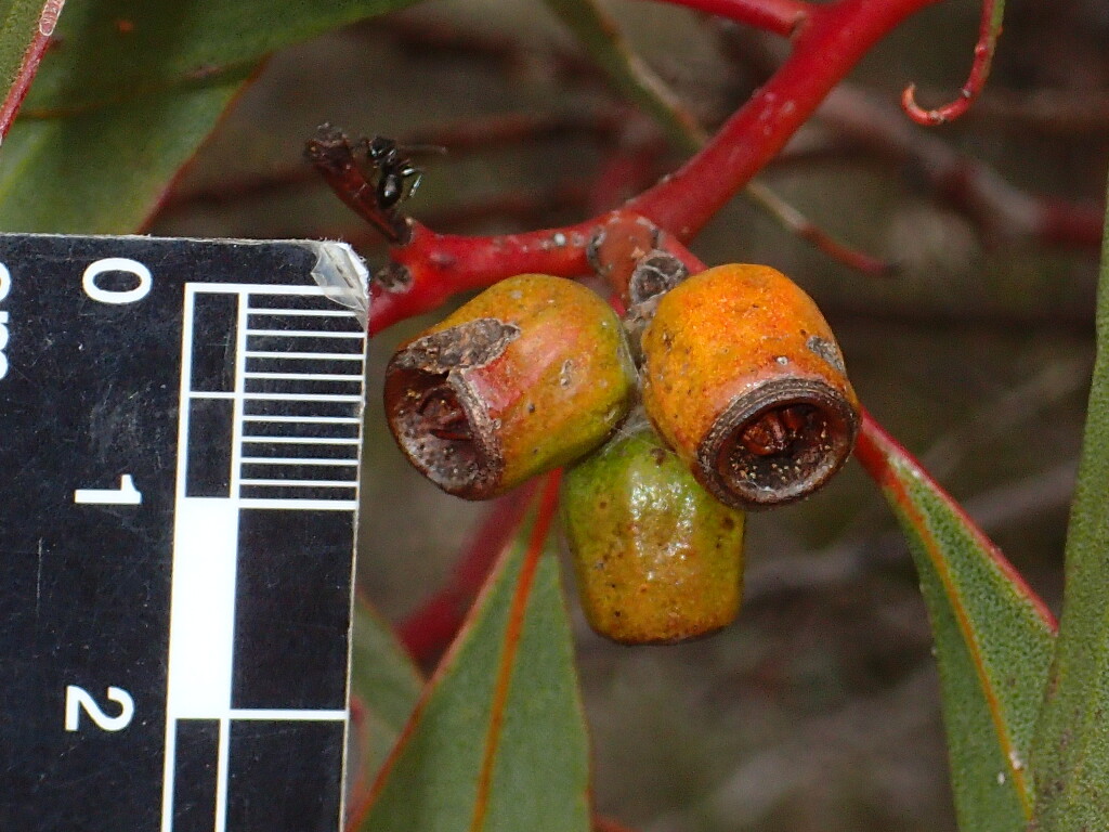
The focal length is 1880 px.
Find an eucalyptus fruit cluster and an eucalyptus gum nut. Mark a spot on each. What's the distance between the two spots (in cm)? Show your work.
Eucalyptus fruit cluster: pixel (635, 425), depth ≈ 9.1 cm
Eucalyptus gum nut: pixel (509, 385), depth ≈ 8.7 cm
Difference across the image ≈ 0.6 cm
Depth difference = 9.1 − 8.7 = 0.4 cm
Total distance = √(difference across the image² + depth difference²) = √(0.6² + 0.4²) = 0.7 cm
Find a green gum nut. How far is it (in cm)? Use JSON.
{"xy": [650, 544], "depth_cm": 8.9}
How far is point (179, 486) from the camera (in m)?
0.09
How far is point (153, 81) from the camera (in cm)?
9.7
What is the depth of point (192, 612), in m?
0.09
